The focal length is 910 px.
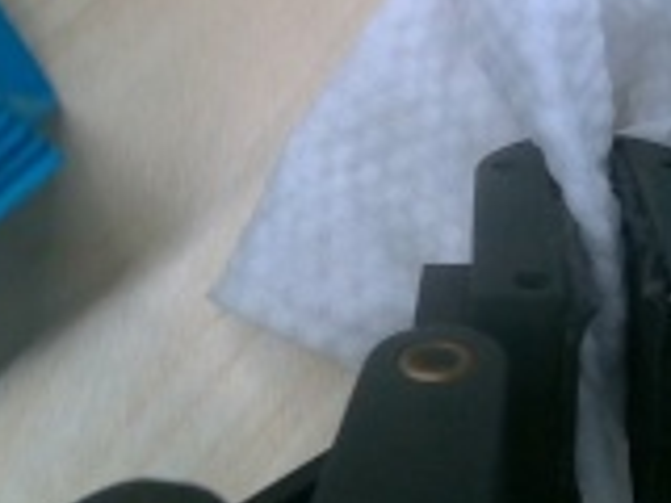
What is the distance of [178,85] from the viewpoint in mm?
120

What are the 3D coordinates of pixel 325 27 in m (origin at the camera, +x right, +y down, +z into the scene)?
(-0.001, -0.030, 0.119)

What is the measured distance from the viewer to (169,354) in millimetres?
116

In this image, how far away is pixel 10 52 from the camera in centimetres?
11.5

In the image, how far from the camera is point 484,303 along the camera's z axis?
2.78 inches

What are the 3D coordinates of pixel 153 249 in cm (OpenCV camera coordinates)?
(-2.2, -0.1, 11.7)

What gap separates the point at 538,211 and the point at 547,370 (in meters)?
0.016

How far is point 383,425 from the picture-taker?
6.2 centimetres

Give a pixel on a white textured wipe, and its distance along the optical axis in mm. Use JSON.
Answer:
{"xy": [614, 14], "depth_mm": 87}

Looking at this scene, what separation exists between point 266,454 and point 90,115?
48 mm

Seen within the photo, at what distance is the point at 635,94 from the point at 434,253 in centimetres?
2.7

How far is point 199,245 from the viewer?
117 millimetres

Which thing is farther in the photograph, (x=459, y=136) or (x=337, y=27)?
(x=337, y=27)

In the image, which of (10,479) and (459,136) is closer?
(459,136)

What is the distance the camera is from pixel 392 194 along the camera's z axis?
0.096 meters

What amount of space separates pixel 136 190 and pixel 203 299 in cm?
1.6

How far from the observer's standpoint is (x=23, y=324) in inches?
4.64
